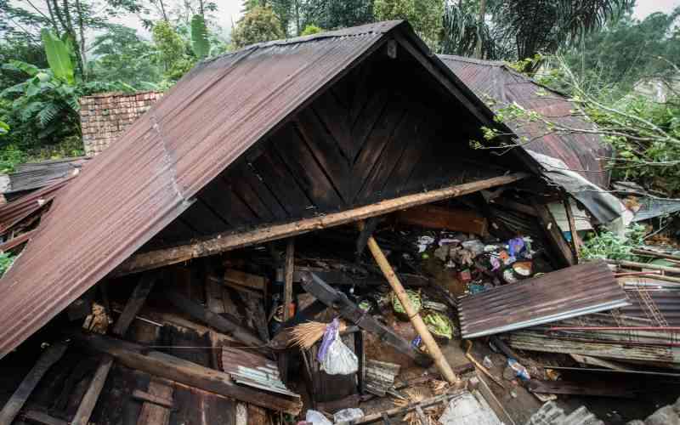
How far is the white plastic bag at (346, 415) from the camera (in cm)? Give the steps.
Edges: (333, 419), (363, 412)
Actual span ≈ 37.5 cm
Apparent span = √((363 − 333)² + (419 − 412)²) = 31 px
Focal length ≈ 330 px
Distance = focal length × actual span ÷ apparent span = 330 × 37.5 ÷ 31 = 399.2 cm
